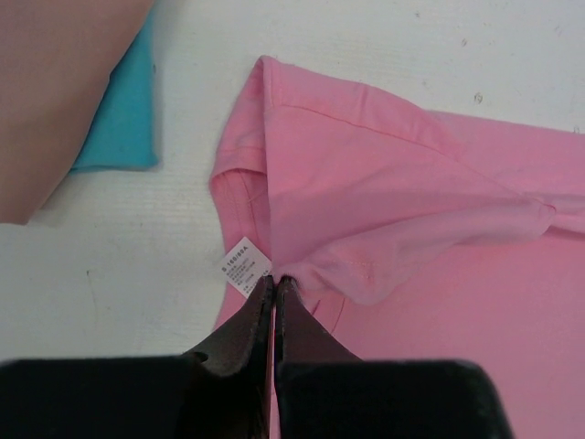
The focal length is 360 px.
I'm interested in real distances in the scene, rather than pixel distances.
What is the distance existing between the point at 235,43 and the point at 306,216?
0.144 m

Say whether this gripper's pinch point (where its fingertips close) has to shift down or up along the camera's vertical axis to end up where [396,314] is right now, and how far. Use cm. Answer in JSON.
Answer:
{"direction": "down", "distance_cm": 4.0}

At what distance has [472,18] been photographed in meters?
0.286

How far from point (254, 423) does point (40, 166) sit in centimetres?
22.4

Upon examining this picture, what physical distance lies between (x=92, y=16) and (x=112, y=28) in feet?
0.037

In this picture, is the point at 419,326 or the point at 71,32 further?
the point at 419,326

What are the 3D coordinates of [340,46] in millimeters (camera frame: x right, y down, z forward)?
(32, -135, 272)

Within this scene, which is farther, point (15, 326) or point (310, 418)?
point (15, 326)

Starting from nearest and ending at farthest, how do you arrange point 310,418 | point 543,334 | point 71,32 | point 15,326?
point 310,418 → point 71,32 → point 15,326 → point 543,334

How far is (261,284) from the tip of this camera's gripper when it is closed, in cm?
1.6

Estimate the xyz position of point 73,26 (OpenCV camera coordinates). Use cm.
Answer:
(-12.9, -11.2, 20.1)

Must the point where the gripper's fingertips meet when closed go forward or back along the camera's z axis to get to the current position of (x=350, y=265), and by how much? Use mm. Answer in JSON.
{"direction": "forward", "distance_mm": 65}

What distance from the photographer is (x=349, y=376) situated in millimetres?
33

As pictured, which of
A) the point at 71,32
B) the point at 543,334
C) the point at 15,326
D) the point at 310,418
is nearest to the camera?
the point at 310,418

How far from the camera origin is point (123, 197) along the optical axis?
248 mm

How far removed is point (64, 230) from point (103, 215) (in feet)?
0.092

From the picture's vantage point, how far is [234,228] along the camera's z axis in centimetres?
24.9

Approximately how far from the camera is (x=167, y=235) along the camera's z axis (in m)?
0.251

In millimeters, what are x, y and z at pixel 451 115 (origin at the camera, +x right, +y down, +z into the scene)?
(119, -83, 276)

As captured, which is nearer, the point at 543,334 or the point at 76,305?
the point at 76,305

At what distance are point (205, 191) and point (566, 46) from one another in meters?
0.319

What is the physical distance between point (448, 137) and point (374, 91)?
63mm

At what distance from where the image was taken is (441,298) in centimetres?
25.5

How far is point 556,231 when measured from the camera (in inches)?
10.78

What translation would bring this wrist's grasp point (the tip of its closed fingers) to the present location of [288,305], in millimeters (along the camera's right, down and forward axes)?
(5, 1, -39)

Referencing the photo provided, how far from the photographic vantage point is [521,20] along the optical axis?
29.1cm

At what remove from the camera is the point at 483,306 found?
0.858ft
